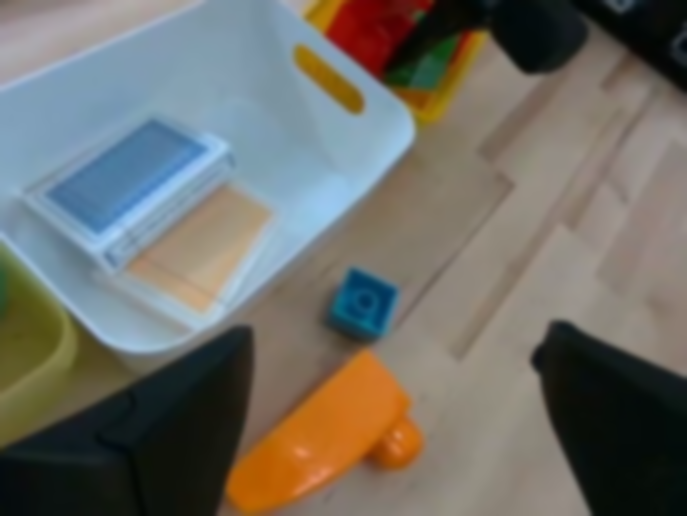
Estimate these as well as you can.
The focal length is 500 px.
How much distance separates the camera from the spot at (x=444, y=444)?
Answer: 11.0 inches
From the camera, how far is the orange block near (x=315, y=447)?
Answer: 9.1 inches
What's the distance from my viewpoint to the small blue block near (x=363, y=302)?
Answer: 11.3 inches
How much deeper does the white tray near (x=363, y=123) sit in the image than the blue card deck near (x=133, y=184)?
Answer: 1.6 inches
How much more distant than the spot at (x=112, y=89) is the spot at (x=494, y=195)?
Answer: 4.5 inches
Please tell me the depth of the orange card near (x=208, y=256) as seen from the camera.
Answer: 10.5 inches
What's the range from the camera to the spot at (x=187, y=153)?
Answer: 10.5 inches
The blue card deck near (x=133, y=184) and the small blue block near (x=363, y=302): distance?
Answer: 5.5 inches
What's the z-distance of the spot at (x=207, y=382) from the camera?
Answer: 3.2 inches
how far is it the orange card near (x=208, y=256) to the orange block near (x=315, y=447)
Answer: 4.5 inches
